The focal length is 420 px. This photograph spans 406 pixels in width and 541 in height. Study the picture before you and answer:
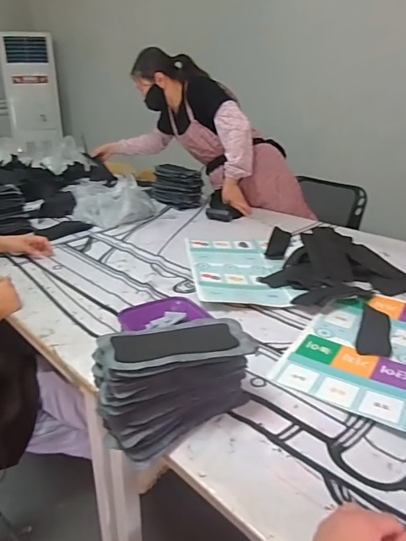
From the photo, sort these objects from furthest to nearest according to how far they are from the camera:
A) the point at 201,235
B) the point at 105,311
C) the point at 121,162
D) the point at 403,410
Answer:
the point at 121,162, the point at 201,235, the point at 105,311, the point at 403,410

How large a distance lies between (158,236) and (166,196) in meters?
0.470

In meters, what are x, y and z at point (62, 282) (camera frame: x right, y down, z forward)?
(-0.412, 0.035, 1.184)

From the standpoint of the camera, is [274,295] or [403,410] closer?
[403,410]

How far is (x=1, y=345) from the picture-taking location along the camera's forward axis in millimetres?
1058

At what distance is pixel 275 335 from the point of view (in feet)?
3.114

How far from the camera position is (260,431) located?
2.237ft

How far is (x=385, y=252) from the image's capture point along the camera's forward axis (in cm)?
149.0

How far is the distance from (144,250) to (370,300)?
0.717 m

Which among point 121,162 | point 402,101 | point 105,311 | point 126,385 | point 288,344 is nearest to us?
point 126,385

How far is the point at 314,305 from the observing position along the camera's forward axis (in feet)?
3.446

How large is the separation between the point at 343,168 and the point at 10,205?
1735mm

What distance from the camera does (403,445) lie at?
675 millimetres

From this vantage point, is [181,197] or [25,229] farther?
[181,197]

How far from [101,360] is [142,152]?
1964 millimetres

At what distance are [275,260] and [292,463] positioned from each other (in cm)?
77.1

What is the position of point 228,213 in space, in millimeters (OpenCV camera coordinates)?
(99, -235, 1730)

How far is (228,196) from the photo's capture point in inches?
72.24

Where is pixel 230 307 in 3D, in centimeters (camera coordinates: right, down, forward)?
(6.7, 9.3, 105.5)

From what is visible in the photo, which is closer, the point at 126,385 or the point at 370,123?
the point at 126,385

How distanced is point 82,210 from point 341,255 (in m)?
1.059

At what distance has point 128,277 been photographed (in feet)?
4.009

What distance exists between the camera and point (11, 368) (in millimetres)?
1071
